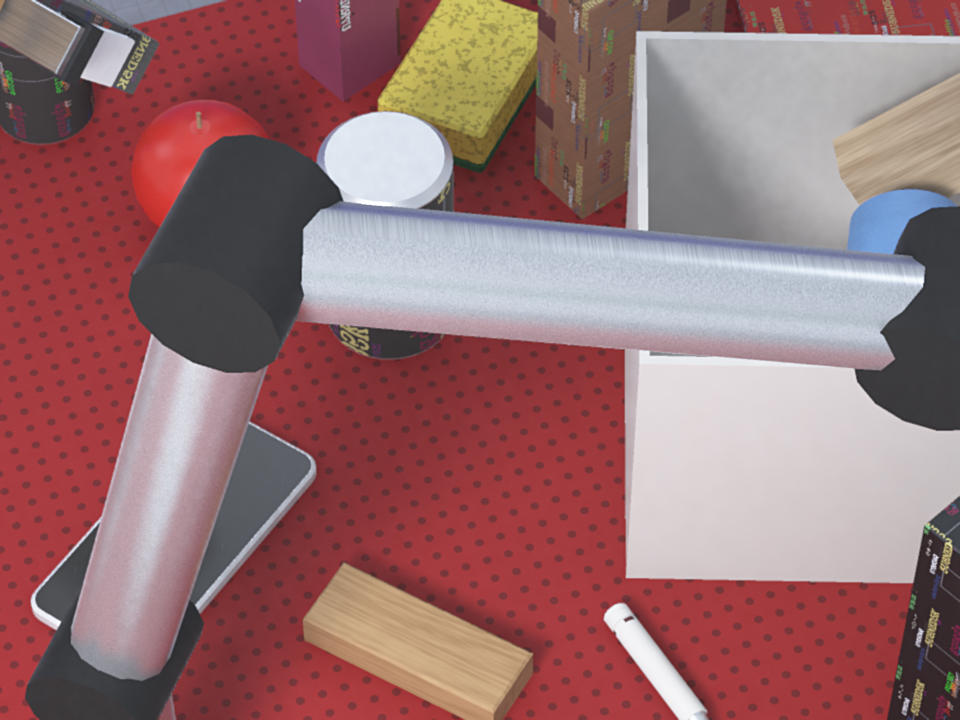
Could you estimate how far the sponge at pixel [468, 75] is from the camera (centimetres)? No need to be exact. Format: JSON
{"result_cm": 169}
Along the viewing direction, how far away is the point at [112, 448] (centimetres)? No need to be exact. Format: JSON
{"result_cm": 158}
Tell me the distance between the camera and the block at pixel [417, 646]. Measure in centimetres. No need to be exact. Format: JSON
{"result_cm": 149}
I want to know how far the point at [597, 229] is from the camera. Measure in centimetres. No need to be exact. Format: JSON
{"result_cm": 109}
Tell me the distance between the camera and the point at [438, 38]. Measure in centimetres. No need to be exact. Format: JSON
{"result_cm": 171}
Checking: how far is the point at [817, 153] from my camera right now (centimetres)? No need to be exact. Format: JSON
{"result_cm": 158}
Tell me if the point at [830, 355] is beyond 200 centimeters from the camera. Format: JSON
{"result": false}
